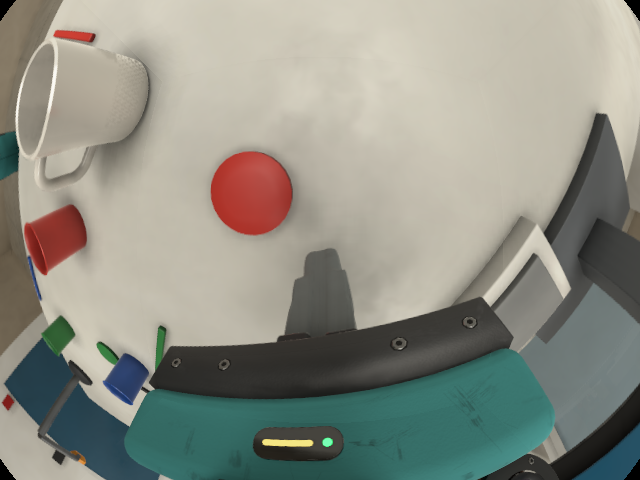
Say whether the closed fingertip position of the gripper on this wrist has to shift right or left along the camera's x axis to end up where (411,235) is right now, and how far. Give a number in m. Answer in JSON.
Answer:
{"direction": "right", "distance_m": 0.069}

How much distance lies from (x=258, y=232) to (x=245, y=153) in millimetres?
58

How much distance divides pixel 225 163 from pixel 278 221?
5.7cm

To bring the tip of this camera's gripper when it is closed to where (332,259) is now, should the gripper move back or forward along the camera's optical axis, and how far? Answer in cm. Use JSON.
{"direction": "back", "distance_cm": 2.0}

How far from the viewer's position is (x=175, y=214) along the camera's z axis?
171mm

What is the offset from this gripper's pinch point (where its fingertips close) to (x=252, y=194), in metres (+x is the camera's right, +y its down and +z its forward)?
(-0.049, -0.046, 0.002)

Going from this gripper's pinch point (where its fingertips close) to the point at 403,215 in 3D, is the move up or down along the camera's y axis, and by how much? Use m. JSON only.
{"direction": "up", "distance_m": 0.034}

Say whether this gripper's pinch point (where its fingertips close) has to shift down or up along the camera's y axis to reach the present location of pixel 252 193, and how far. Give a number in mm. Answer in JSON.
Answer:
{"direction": "up", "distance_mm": 47}

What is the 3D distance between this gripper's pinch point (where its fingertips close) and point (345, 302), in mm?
59

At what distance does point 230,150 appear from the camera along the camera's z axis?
151 millimetres

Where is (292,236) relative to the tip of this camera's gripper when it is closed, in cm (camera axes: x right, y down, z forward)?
(-2.4, -1.8, 2.5)

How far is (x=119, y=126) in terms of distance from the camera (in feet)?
0.384

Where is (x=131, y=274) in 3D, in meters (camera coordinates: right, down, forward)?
(-0.210, 0.038, 0.199)

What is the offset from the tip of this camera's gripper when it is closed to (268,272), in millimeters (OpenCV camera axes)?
(-46, 12, 38)

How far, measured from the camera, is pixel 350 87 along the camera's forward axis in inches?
5.24

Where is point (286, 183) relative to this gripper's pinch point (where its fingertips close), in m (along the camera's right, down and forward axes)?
(-0.025, -0.053, 0.002)

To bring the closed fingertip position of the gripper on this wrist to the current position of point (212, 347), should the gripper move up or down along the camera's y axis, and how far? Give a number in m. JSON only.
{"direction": "down", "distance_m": 0.021}

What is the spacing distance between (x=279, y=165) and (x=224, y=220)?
0.059 m

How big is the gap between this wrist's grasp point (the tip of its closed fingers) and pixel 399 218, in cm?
6.8

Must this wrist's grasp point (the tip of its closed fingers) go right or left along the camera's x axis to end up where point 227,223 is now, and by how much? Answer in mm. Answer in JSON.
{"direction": "left", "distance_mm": 72}
